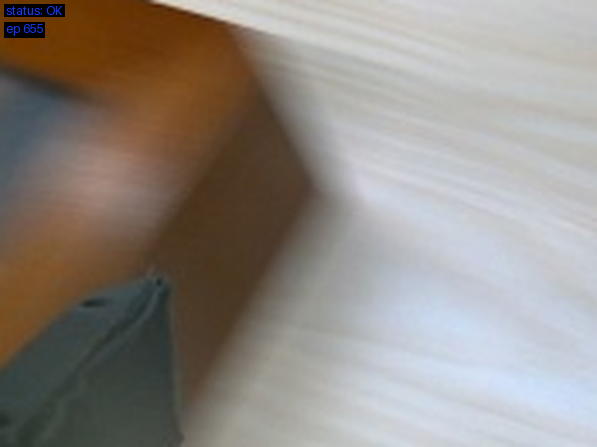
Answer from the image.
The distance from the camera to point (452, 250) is 7.1 in.
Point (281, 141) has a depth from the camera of 7.1 in.
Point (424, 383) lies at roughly 6.6 in from the camera.
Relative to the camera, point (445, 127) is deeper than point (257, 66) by 1.3 in.
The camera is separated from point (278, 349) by 7.2 in.
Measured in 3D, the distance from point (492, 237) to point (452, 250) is 0.4 in.
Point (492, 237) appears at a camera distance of 7.1 in.
